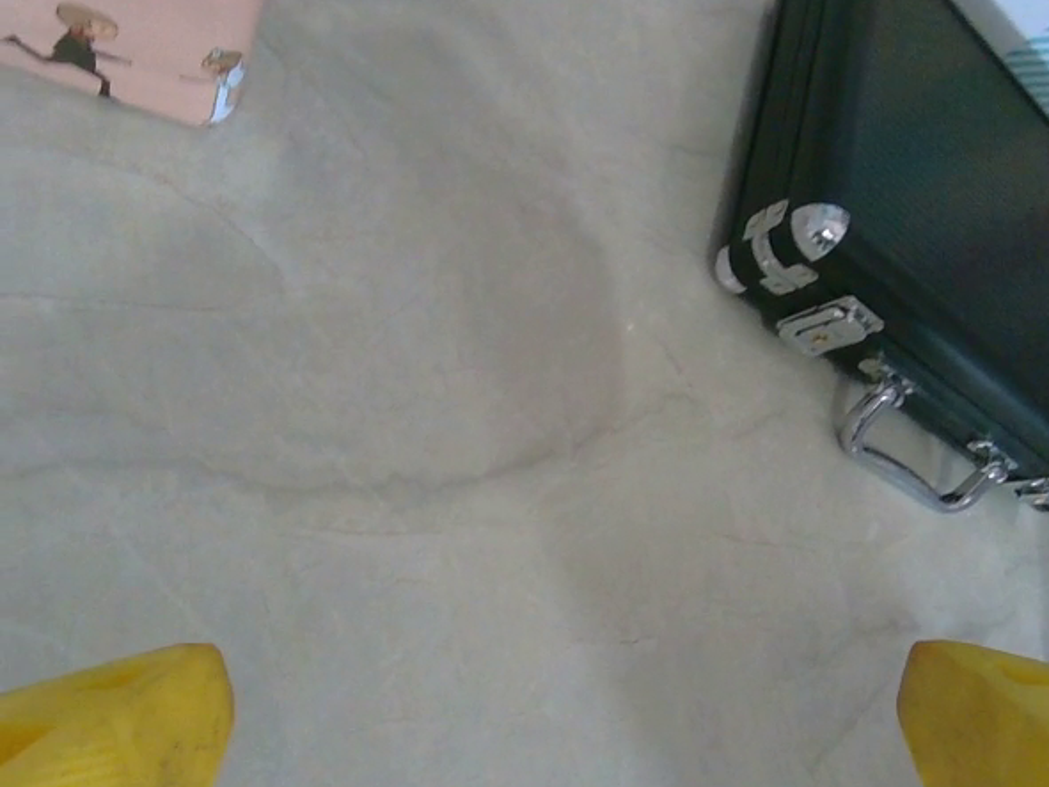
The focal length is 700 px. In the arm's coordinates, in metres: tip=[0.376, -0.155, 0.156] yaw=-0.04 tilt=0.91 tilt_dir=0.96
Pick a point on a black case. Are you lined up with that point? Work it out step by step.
Black case: pixel (925, 238)
Going straight down, the gripper lands at: (298, 647)
Gap right in the image: about 0.229 m
Gap up in the image: about 0.163 m
Image right, in the arm's axes = (cos(yaw), sin(yaw)) = (cos(-0.04), sin(-0.04)) = (0.999, -0.040)
Image up, in the arm's axes = (-sin(yaw), cos(yaw)) = (0.040, 0.999)
Move = gap right * image right + gap up * image up = 0.229 * (0.999, -0.040) + 0.163 * (0.040, 0.999) = (0.235, 0.154) m
New position = tip + move = (0.376, -0.155) + (0.235, 0.154) = (0.611, -0.001) m
Length of the move = sqrt(0.235^2 + 0.154^2) = 0.281 m
Lined up (within 0.02 m)? 0.281 >= 0.02, so no
